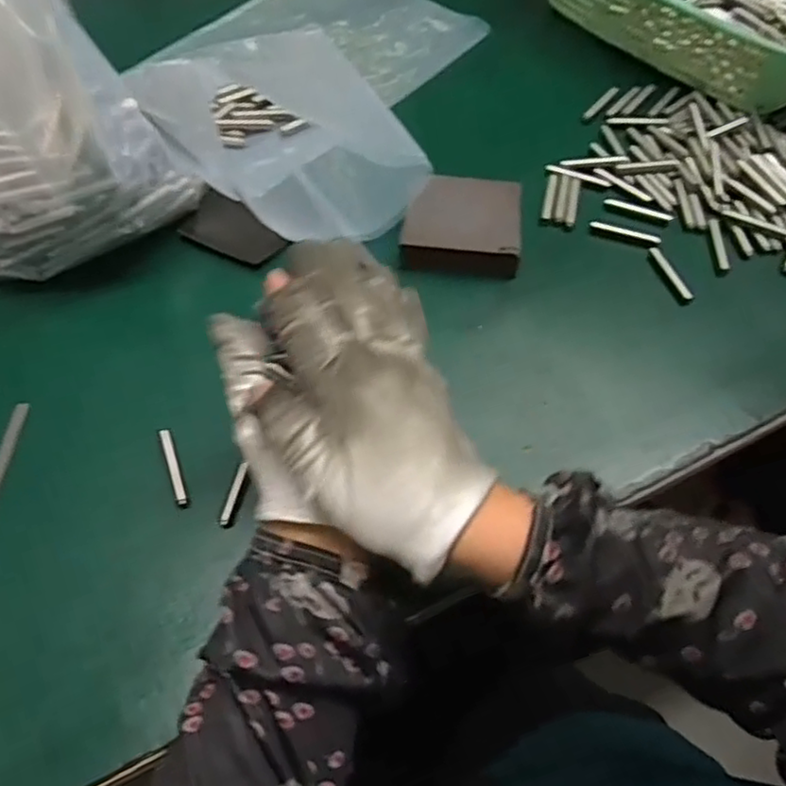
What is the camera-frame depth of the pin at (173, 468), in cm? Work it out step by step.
Edges: (163, 429), (184, 508)
Physical size across the view: about 4.7 cm
Size in pixels = sqrt((184 - 163)^2 + (508 - 429)^2) = 82 px
Focal length: about 670 px
Depth = focal length * physical size / size in pixels = 670 * 4.7 / 82 = 38.4 cm
